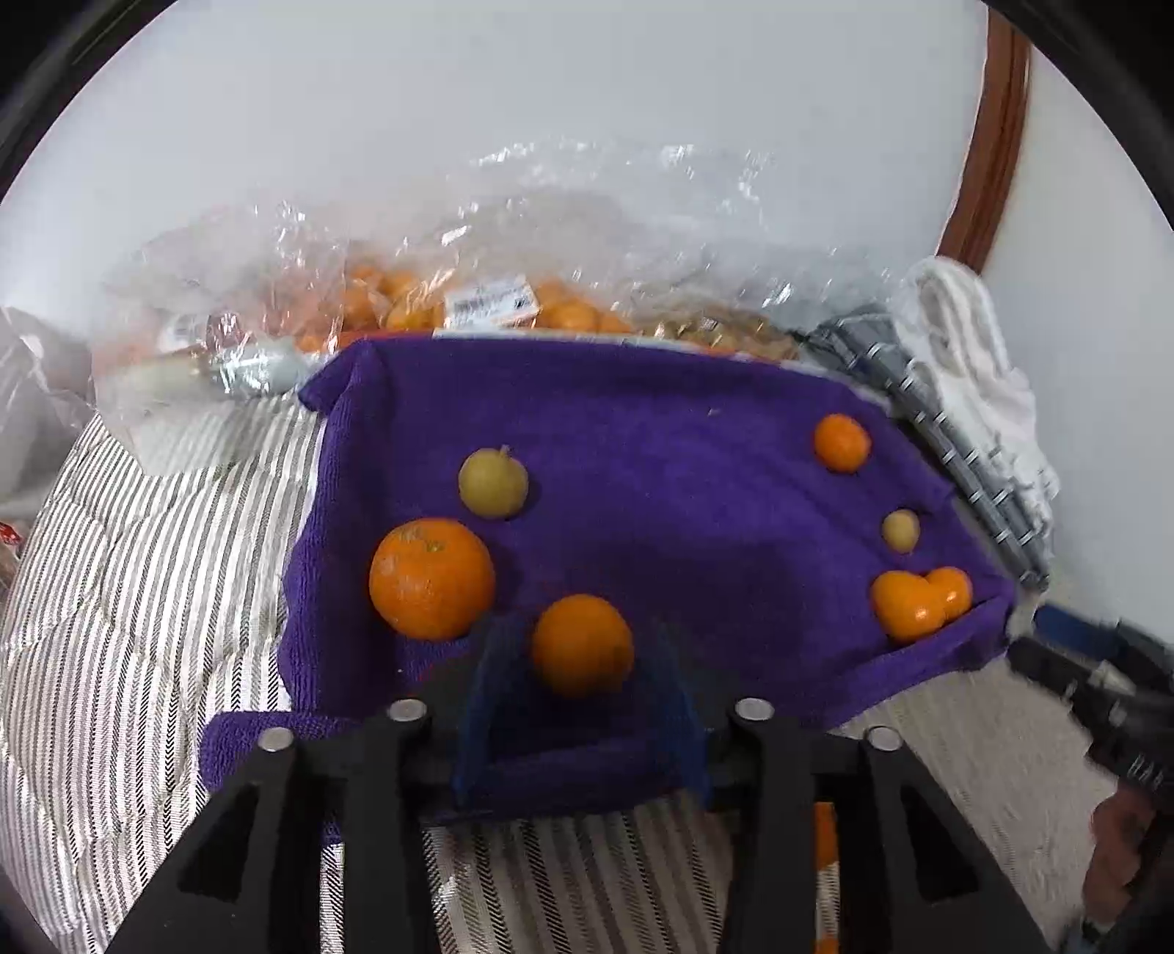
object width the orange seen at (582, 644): 1.1 in.
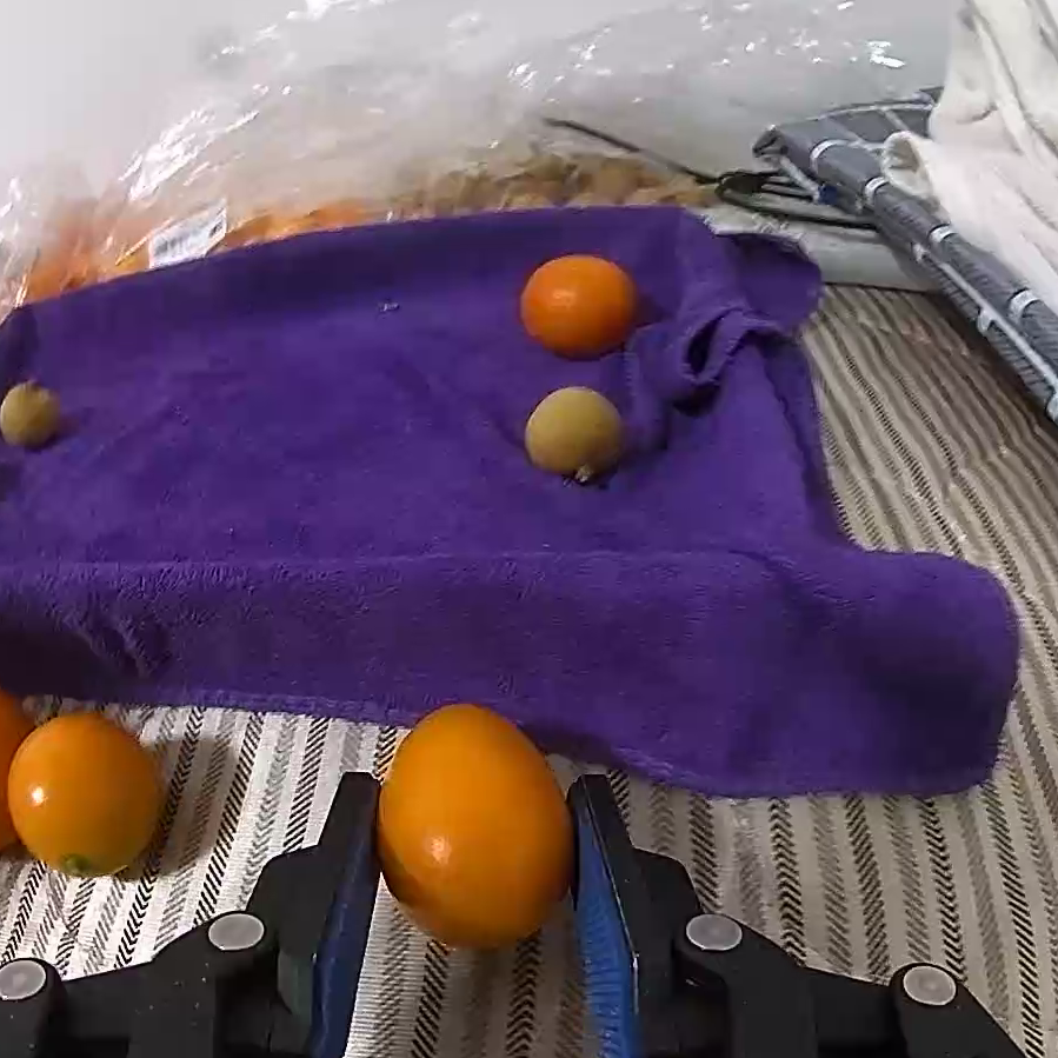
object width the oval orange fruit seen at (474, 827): 1.2 in.
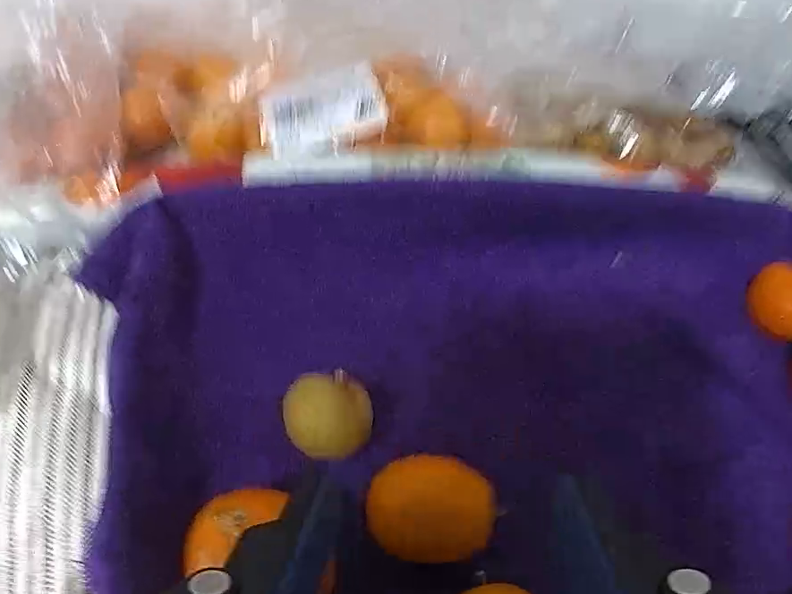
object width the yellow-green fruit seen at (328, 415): 1.0 in.
